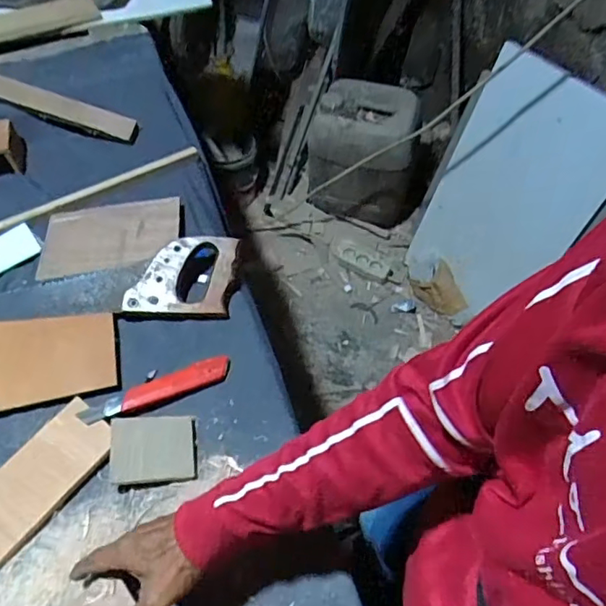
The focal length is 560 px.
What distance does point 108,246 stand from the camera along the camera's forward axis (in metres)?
0.768

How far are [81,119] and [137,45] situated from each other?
23.6 cm

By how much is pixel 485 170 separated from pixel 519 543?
116.9 cm

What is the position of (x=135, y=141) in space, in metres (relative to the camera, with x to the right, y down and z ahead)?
(-0.270, -0.260, 0.893)

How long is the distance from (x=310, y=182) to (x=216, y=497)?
3.905 feet

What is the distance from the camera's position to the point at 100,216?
799 millimetres

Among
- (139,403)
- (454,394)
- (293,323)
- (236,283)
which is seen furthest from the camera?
(293,323)

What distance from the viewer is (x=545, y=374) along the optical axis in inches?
11.54

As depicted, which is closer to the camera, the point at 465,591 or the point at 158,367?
the point at 465,591

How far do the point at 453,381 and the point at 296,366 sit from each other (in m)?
1.085

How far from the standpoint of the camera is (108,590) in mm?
505

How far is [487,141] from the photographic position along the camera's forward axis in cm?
128.2

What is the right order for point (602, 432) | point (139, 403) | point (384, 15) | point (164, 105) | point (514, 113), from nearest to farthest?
1. point (602, 432)
2. point (139, 403)
3. point (164, 105)
4. point (514, 113)
5. point (384, 15)

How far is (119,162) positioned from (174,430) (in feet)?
1.646

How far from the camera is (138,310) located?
2.294 ft

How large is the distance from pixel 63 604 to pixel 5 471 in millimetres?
150

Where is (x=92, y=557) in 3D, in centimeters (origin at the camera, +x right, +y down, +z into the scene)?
(-18.7, 22.6, 49.2)

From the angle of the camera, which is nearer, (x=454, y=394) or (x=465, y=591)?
(x=454, y=394)

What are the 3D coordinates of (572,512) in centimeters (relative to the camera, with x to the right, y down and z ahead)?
(13.4, 10.4, 27.8)

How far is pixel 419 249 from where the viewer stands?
1.533m

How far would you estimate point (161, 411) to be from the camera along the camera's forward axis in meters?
0.632

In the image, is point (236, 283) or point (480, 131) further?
point (480, 131)

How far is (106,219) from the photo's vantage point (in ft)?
2.610
